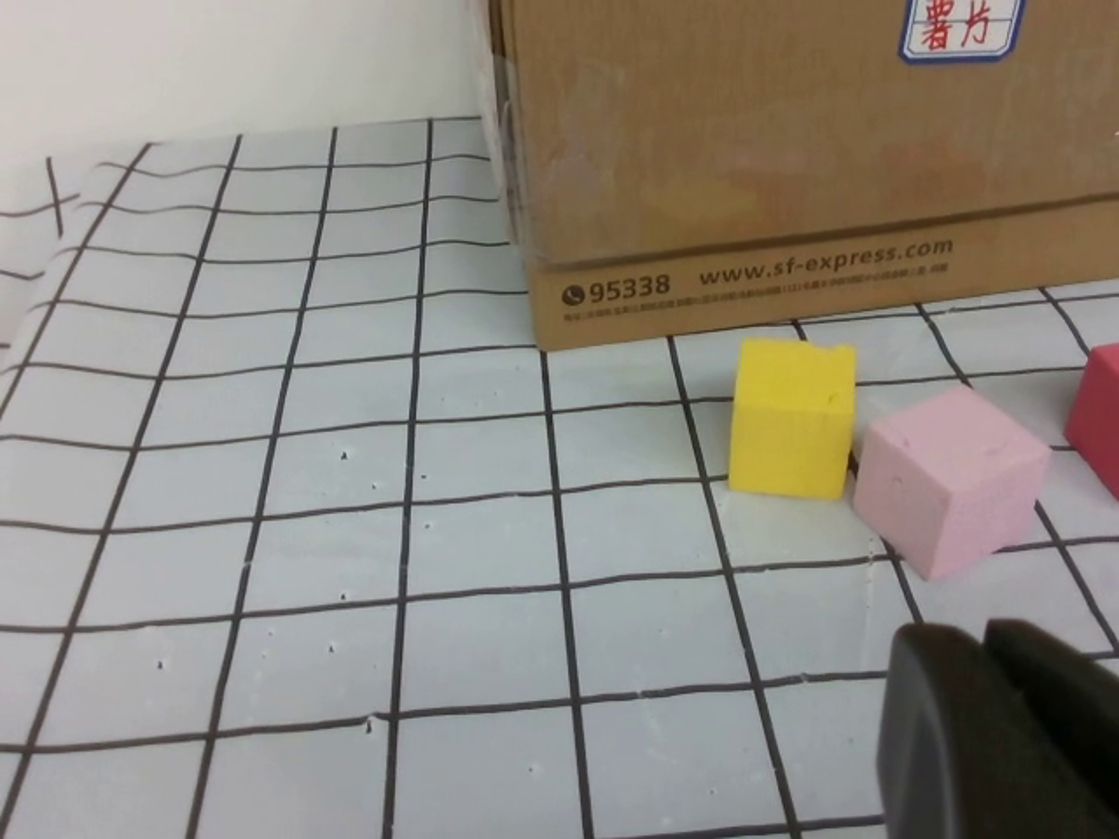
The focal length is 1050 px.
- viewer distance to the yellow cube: 31.9 cm
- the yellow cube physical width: 3.6 cm
